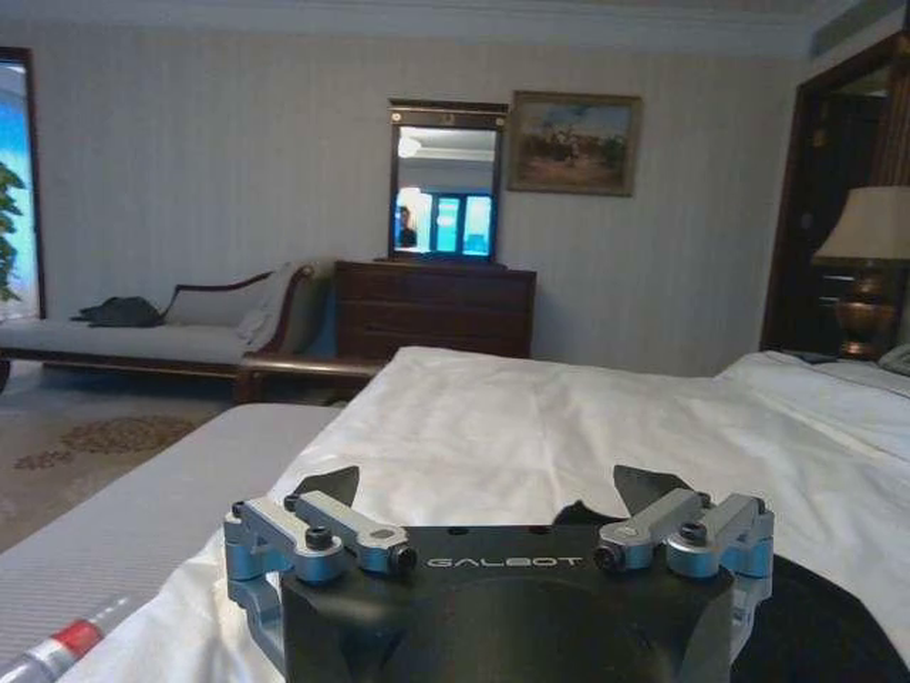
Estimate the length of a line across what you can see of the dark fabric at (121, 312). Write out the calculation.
True span ≈ 47.8 cm
Edges: (80, 312), (158, 312)
Span in pixels = 158 − 80 = 78 px
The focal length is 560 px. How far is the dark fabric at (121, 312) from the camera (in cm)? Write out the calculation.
Depth = focal length × true span ÷ span in pixels = 560 × 47.8 ÷ 78 = 343.2 cm
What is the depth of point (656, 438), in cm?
104.5
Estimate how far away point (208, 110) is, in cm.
357.0
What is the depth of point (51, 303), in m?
3.796
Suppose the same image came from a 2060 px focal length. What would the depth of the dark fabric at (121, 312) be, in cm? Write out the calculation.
Depth = focal length × true span ÷ span in pixels = 2060 × 47.8 ÷ 78 = 1262.4 cm
